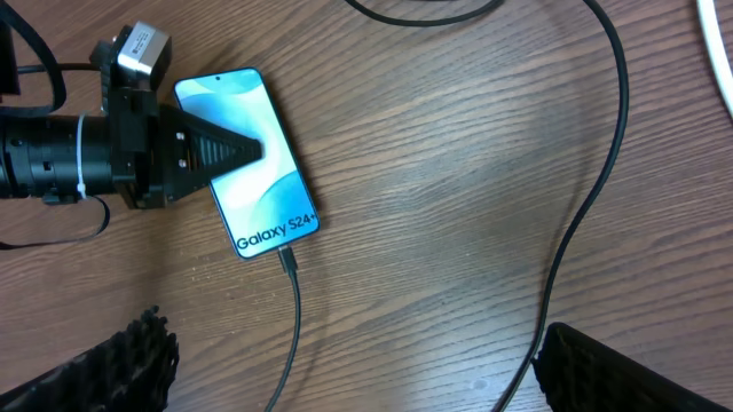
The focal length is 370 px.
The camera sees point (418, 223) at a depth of 33.0 cm.
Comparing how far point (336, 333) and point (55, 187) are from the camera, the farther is point (336, 333).
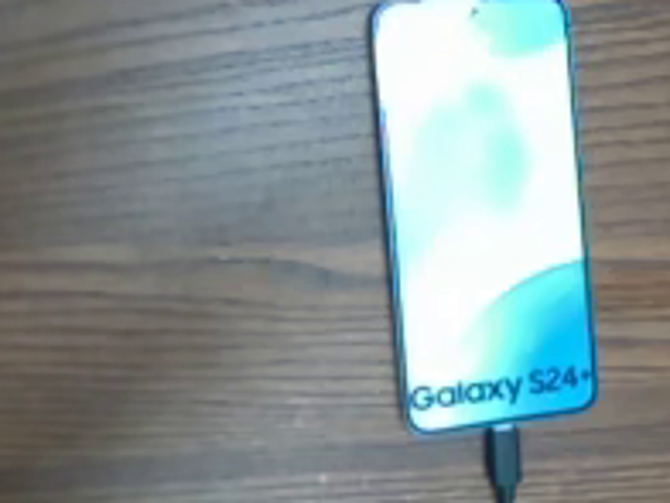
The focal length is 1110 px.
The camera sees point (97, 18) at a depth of 38.6 cm.
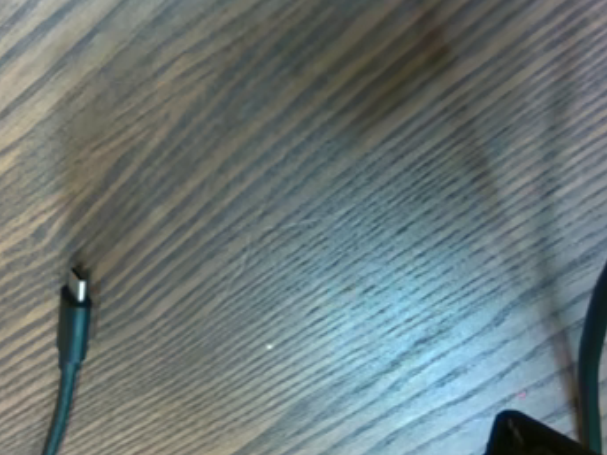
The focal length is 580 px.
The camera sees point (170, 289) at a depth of 16.0 cm.
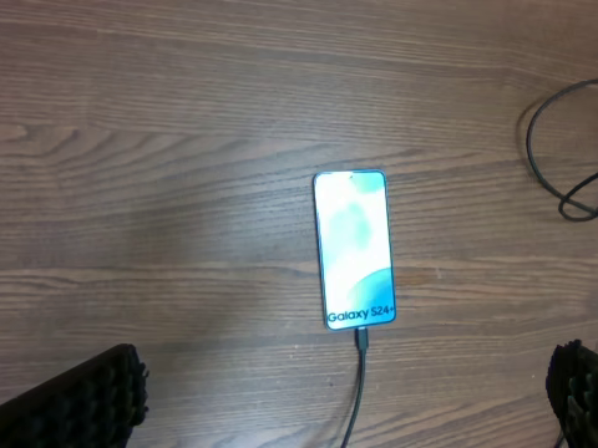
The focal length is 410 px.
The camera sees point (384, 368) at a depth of 41.8 cm.
